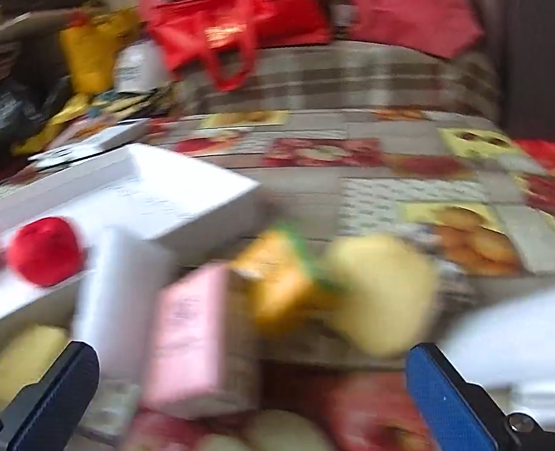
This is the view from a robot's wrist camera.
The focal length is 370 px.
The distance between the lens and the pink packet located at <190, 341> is 16.0 cm.
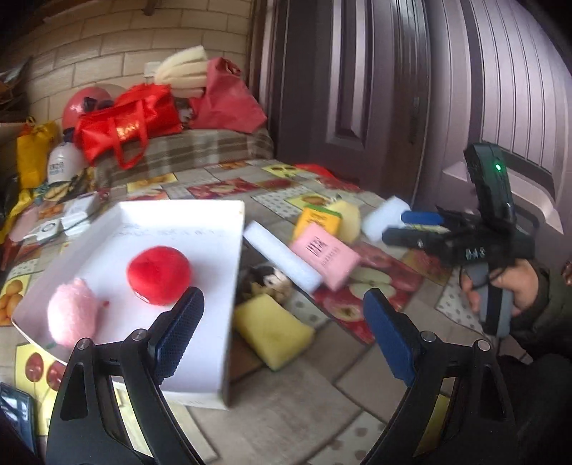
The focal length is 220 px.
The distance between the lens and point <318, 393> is 14.0 cm.
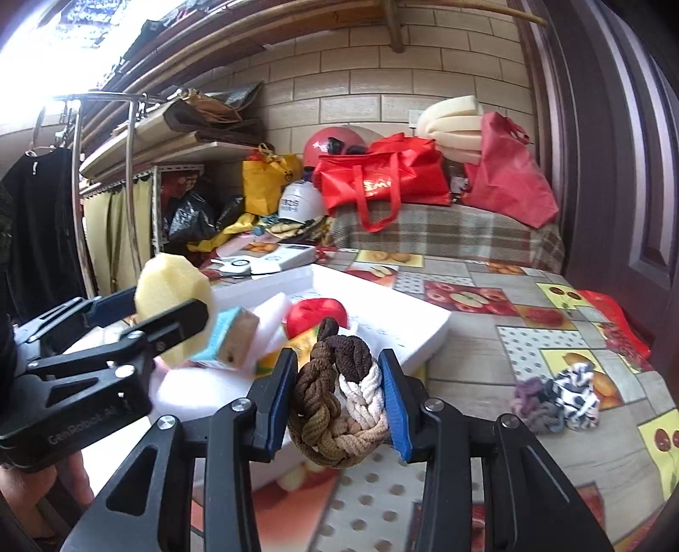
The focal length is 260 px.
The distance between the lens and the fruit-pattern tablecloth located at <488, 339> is 29.0 cm.
